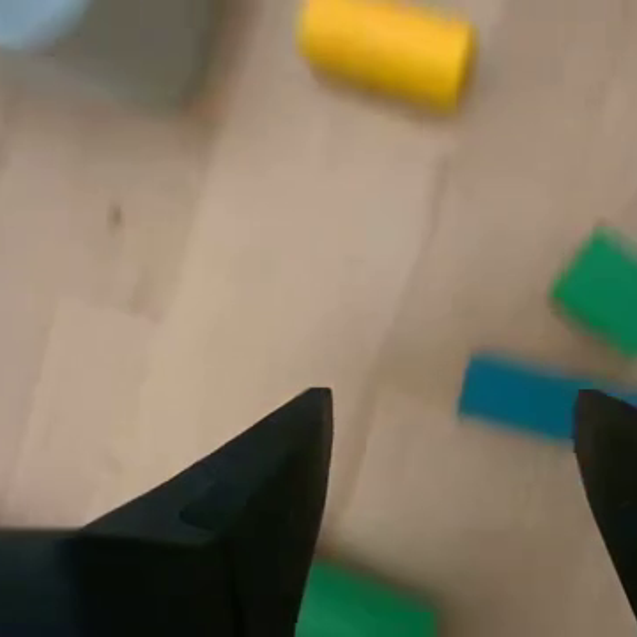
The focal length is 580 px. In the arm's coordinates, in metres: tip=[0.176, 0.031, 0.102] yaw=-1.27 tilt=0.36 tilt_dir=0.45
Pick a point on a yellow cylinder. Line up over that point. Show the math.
Yellow cylinder: at (397, 46)
Where the gripper would land: (443, 376)
Offset right in the image: about -0.016 m
Offset up in the image: about 0.115 m
Image right, in the arm's axes = (cos(yaw), sin(yaw)) = (cos(-1.27), sin(-1.27)) = (0.296, -0.955)
Image up, in the arm's axes = (-sin(yaw), cos(yaw)) = (0.955, 0.296)
Move = offset right * image right + offset up * image up = -0.016 * (0.296, -0.955) + 0.115 * (0.955, 0.296) = (0.105, 0.049) m
New position = tip + move = (0.176, 0.031) + (0.105, 0.049) = (0.281, 0.080) m
Length of the move = sqrt(0.105^2 + 0.049^2) = 0.116 m
Lined up before the move (within 0.02 m)? 0.116 >= 0.02, so no
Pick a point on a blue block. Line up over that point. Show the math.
Blue block: at (519, 395)
Where the gripper would land: (443, 376)
Offset right in the image: about 0.027 m
Offset up in the image: about -0.006 m
Image right, in the arm's axes = (cos(yaw), sin(yaw)) = (cos(-1.27), sin(-1.27)) = (0.296, -0.955)
Image up, in the arm's axes = (-sin(yaw), cos(yaw)) = (0.955, 0.296)
Move = offset right * image right + offset up * image up = 0.027 * (0.296, -0.955) + (-0.006) * (0.955, 0.296) = (0.002, -0.028) m
New position = tip + move = (0.176, 0.031) + (0.002, -0.028) = (0.178, 0.003) m
Length of the move = sqrt(0.002^2 + (-0.028)^2) = 0.028 m
Lined up before the move (within 0.02 m)? 0.028 >= 0.02, so no
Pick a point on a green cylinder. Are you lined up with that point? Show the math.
Green cylinder: at (353, 607)
Where the gripper would land: (443, 376)
Offset right in the image: about -0.034 m
Offset up in the image: about -0.085 m
Image right, in the arm's axes = (cos(yaw), sin(yaw)) = (cos(-1.27), sin(-1.27)) = (0.296, -0.955)
Image up, in the arm's axes = (-sin(yaw), cos(yaw)) = (0.955, 0.296)
Move = offset right * image right + offset up * image up = -0.034 * (0.296, -0.955) + (-0.085) * (0.955, 0.296) = (-0.091, 0.007) m
New position = tip + move = (0.176, 0.031) + (-0.091, 0.007) = (0.085, 0.038) m
Length of the move = sqrt((-0.091)^2 + 0.007^2) = 0.091 m
Lined up (within 0.02 m)? 0.091 >= 0.02, so no
